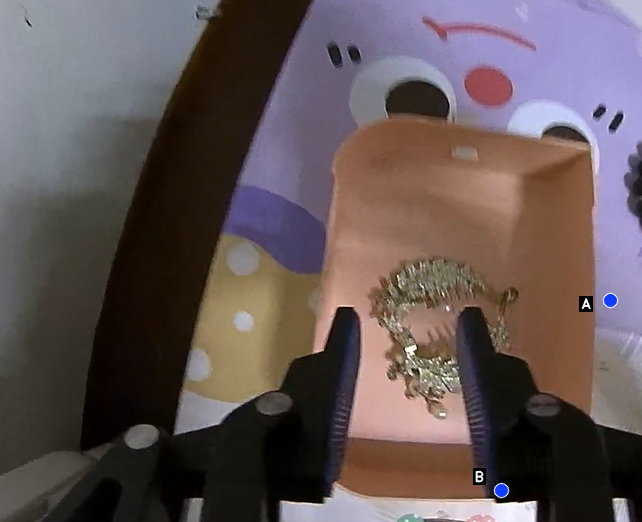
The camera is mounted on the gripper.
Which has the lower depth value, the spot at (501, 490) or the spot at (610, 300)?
the spot at (501, 490)
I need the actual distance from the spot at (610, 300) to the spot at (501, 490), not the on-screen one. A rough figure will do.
about 8 inches
